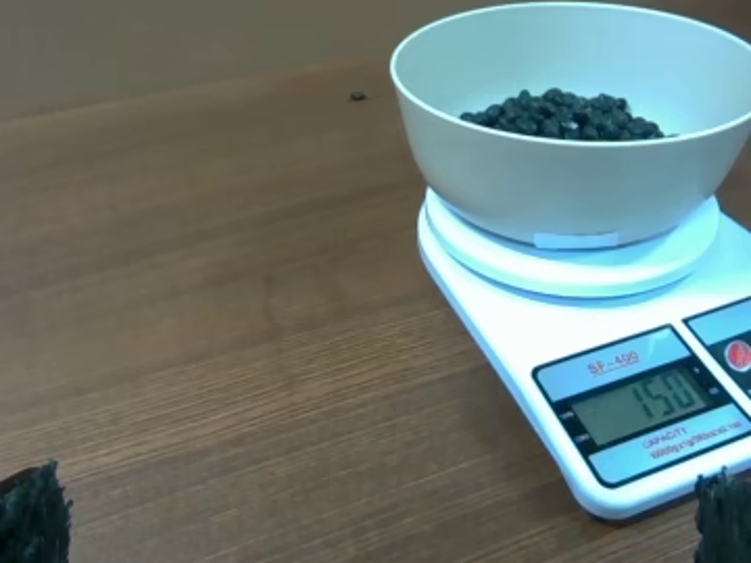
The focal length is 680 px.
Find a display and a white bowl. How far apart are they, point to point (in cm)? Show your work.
Display: pixel (653, 401), depth ≈ 25.8 cm
White bowl: pixel (560, 194), depth ≈ 26.3 cm
Offset across the image ≈ 8.7 cm
Depth offset = 26.3 − 25.8 = 0.5 cm
Straight-line distance = √(offset across the image² + depth offset²) = √(8.7² + 0.5²) = 8.7 cm
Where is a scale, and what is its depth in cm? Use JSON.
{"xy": [685, 361], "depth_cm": 27.0}
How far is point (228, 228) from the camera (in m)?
0.40
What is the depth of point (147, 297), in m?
0.35
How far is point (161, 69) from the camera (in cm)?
55.7
